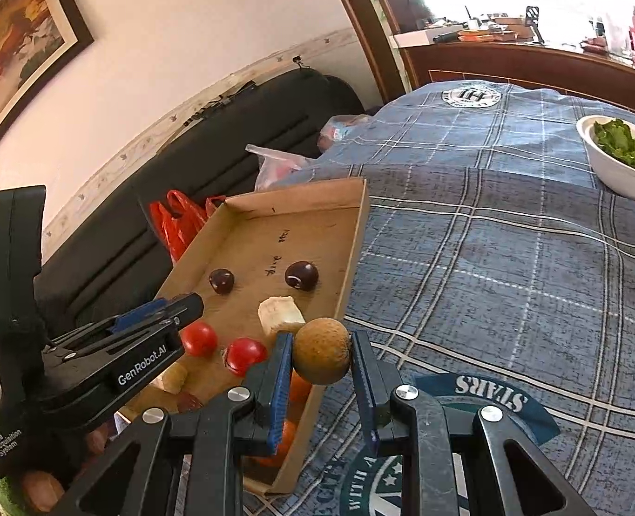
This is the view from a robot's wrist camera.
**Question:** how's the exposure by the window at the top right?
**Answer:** It's blown out to white there, while the rest of the scene is exposed well enough to see.

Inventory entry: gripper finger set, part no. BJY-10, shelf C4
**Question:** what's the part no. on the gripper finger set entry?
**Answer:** The part number is BJY-10.

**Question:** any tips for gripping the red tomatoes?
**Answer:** Use a light grip and close slowly so the skin doesn't split.

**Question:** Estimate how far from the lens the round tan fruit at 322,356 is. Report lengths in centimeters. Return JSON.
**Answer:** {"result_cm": 10.4}

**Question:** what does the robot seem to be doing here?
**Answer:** Picking or placing produce at a cardboard box

